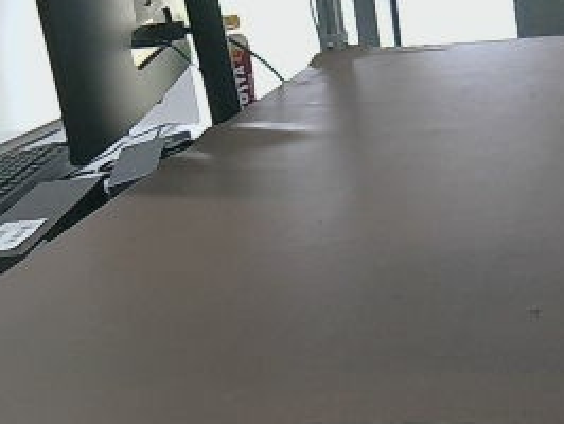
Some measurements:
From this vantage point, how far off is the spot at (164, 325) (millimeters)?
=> Approx. 673 millimeters
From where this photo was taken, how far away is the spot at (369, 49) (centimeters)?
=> Approx. 142.2 centimeters
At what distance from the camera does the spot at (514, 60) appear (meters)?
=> Approx. 1.234 meters
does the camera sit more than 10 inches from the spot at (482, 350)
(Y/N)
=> Y
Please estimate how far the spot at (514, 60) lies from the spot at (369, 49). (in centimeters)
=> Approx. 25.2 centimeters
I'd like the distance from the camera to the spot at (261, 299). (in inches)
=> Approx. 27.0 inches
